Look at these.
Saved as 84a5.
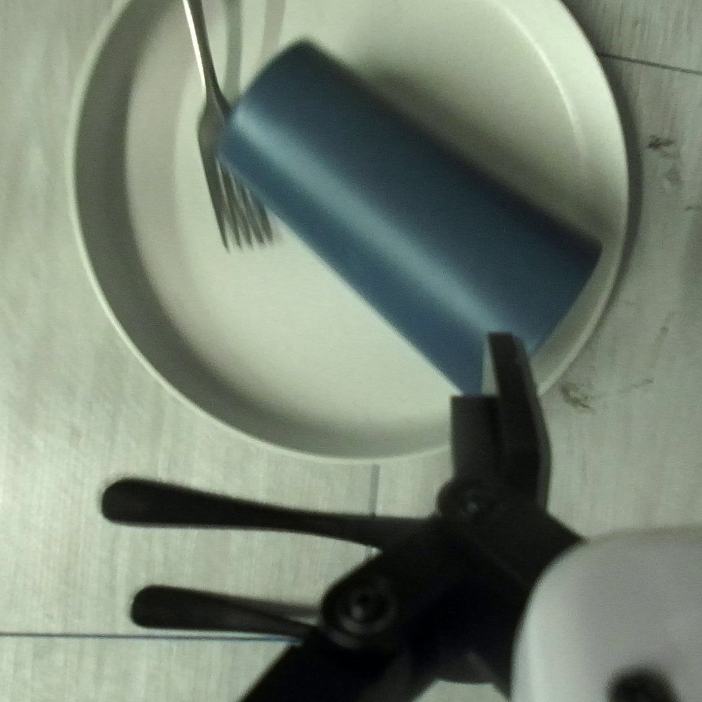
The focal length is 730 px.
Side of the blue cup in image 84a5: right.
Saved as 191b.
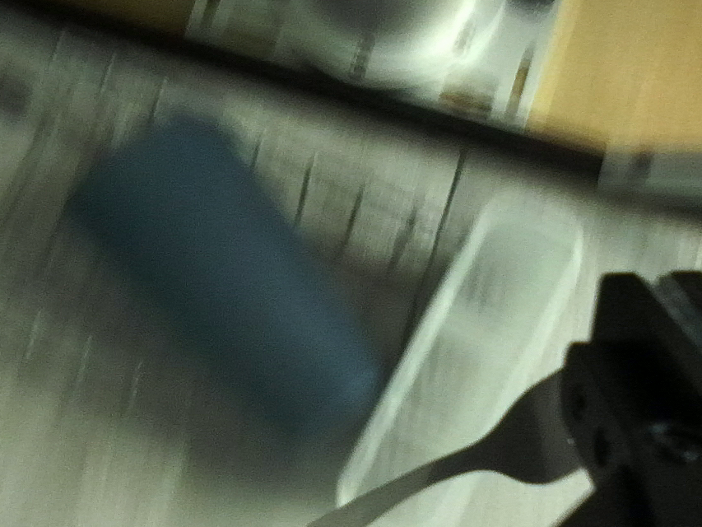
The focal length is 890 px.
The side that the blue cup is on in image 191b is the left.
